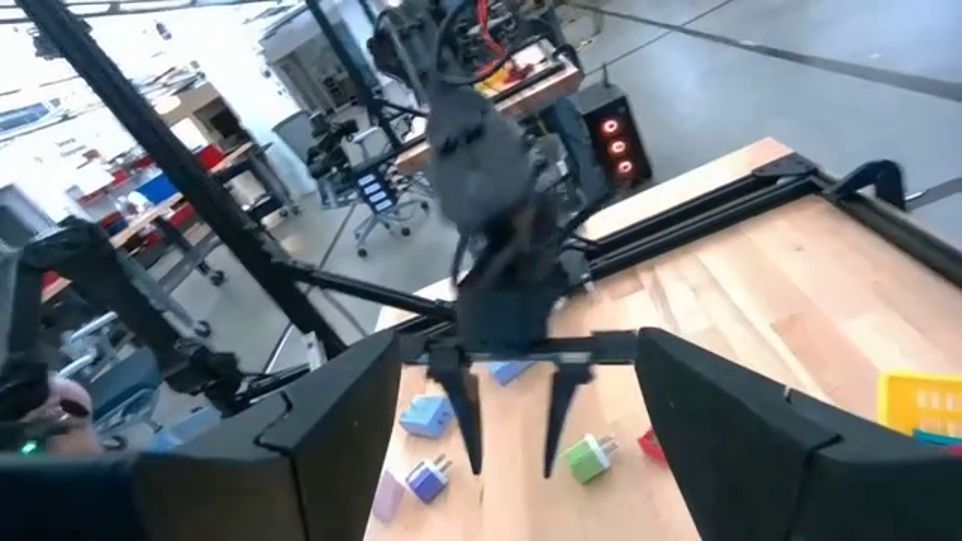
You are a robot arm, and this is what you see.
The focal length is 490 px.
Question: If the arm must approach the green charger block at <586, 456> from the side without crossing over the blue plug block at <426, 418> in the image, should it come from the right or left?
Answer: right

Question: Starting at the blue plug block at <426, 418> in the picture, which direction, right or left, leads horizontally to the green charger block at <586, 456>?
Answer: right

